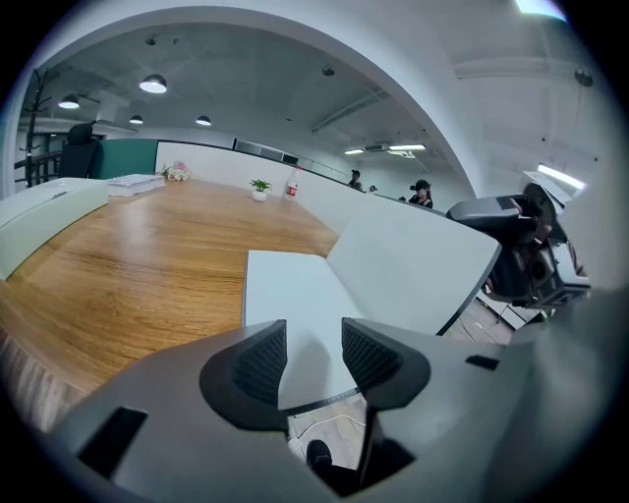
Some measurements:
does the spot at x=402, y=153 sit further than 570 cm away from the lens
Nope

